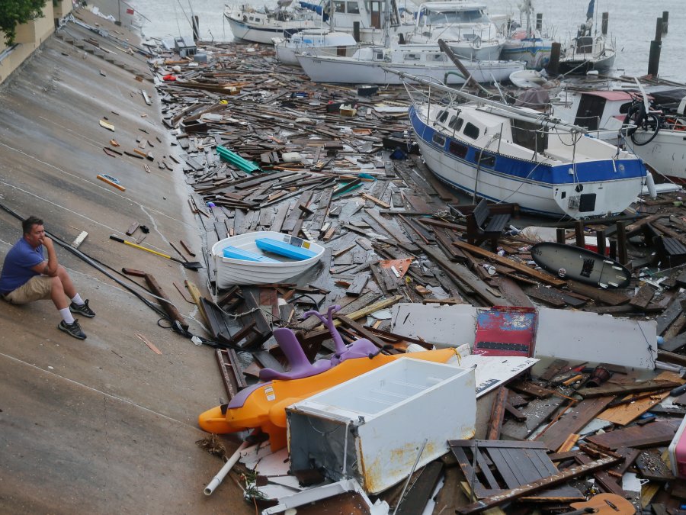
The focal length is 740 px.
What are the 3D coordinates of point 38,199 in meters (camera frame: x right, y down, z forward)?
(-6.32, -1.20, 15.16)

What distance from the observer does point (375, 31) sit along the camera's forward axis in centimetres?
5011

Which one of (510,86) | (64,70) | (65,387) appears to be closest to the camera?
(65,387)

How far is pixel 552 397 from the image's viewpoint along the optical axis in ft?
39.9

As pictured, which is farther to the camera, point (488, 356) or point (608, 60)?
point (608, 60)

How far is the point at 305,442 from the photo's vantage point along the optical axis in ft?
29.2

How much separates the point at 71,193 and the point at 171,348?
634 cm

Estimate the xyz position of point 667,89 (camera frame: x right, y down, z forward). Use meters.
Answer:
(16.05, -8.30, 37.06)

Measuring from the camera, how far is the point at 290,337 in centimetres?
1092

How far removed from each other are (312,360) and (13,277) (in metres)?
5.37

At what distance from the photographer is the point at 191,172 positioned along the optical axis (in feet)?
86.4

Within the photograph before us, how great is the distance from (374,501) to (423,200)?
16702mm

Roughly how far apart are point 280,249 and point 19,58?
12.7 metres

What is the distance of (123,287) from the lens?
13424mm

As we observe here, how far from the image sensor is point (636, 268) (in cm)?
1889

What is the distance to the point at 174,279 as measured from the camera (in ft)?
51.5

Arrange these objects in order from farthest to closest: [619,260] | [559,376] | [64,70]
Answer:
[64,70] > [619,260] > [559,376]

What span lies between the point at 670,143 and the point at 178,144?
18.6m

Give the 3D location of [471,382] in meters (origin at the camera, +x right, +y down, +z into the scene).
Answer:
(1.68, 1.64, 9.73)

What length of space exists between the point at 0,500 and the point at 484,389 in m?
7.25

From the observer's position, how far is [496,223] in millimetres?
20785

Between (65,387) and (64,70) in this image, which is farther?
(64,70)

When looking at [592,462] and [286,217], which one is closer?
[592,462]
